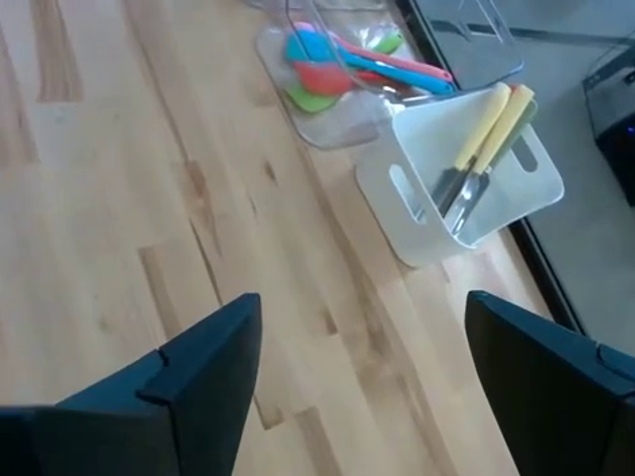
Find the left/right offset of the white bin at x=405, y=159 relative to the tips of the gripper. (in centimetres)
right by 5.0 cm
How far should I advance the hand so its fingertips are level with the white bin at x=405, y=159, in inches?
10.8 in
